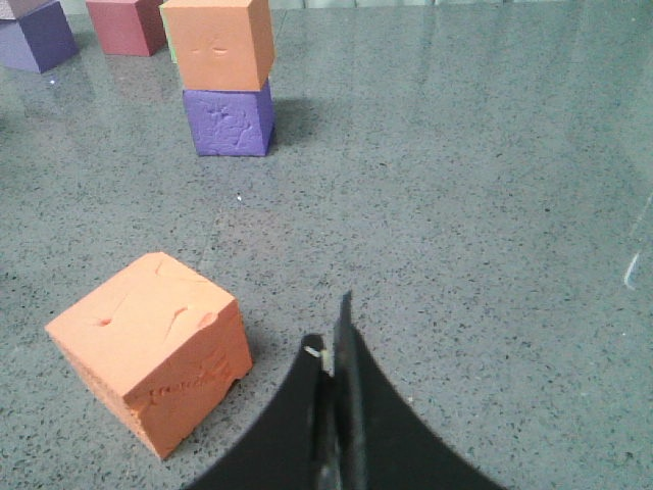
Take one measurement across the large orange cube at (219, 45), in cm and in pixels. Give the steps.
True span ≈ 7.5 cm
Edge pixels: (172, 45), (272, 45)
Apparent span = 272 - 172 = 100 px
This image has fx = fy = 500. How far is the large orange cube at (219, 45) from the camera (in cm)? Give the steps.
Distance = focal length × true span / apparent span = 500 × 7.5 / 100 = 37.5 cm
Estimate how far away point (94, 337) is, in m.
0.223
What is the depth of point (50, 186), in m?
0.408
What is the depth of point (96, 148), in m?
0.447
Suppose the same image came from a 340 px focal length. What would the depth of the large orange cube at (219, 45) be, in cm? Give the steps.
Distance = focal length × true span / apparent span = 340 × 7.5 / 100 = 25.5 cm
